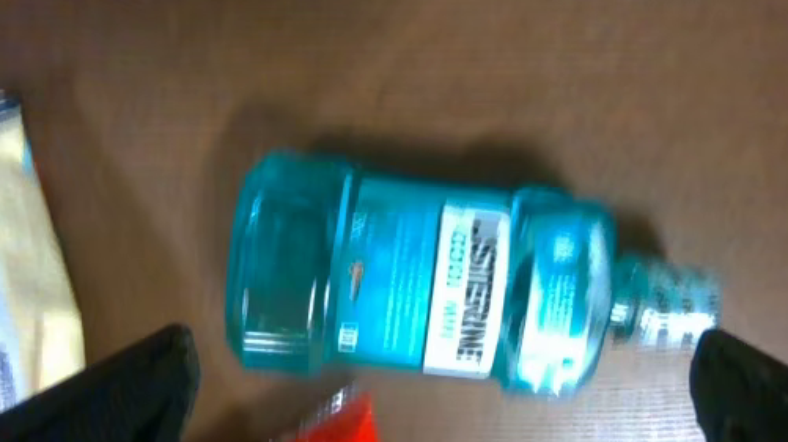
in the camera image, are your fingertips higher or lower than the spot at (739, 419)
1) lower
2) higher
2) higher
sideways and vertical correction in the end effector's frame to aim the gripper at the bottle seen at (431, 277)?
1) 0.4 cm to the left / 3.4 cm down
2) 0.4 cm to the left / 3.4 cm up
1) 0.4 cm to the left / 3.4 cm down
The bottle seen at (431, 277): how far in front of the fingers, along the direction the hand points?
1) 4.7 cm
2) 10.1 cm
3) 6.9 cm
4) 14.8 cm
3) 6.9 cm
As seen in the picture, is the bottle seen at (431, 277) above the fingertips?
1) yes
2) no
1) yes
